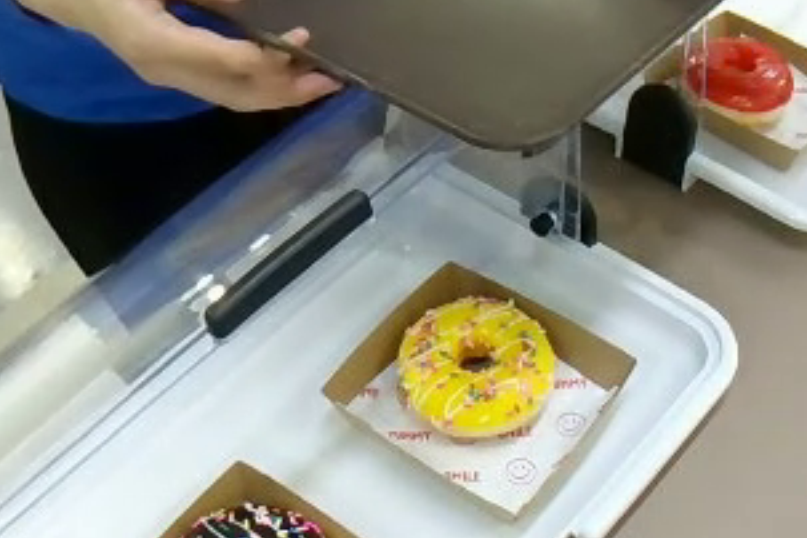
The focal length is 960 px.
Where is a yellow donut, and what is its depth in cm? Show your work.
Position in the image: (478, 363)
Opposite edges: (398, 368), (555, 368)
Size in the image = 555 - 398 = 157 px
Physical size ~ 9.3 cm
Depth = focal length * physical size / size in the image = 960 * 9.3 / 157 = 56.9 cm
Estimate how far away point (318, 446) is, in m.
0.578
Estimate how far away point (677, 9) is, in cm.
45.3
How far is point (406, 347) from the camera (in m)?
0.581
